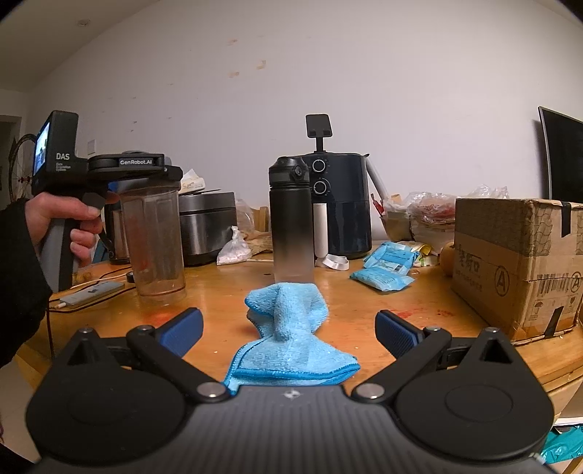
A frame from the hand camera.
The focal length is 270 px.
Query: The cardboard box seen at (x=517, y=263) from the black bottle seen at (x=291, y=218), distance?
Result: I get 34.4 centimetres.
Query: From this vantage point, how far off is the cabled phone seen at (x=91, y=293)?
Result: 46.8 centimetres.
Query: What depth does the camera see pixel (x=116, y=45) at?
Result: About 115.6 centimetres from the camera.
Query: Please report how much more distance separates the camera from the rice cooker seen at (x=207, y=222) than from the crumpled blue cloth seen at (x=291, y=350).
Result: It's 51.9 centimetres deeper.
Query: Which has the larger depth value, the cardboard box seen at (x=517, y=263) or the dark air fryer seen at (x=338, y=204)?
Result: The dark air fryer is farther.
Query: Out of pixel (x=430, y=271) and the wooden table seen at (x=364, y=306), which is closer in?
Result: Looks like the wooden table seen at (x=364, y=306).
